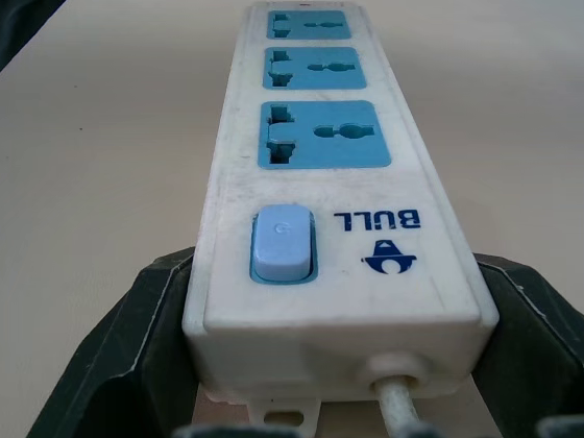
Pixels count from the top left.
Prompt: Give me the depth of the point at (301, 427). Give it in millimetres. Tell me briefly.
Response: The distance from the camera to the point at (301, 427) is 88 mm.

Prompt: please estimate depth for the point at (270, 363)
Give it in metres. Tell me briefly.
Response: The distance from the camera to the point at (270, 363) is 0.074 m.

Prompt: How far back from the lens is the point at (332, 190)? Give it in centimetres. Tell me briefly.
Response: Looking through the camera, the point at (332, 190) is about 9.0 cm away.

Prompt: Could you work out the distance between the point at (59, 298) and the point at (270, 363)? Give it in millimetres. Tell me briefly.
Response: Taking depth into account, the point at (59, 298) and the point at (270, 363) are 72 mm apart.

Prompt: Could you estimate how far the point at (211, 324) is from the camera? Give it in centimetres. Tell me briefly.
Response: The distance between the lens and the point at (211, 324) is 6.7 cm.

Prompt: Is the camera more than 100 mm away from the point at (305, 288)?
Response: No

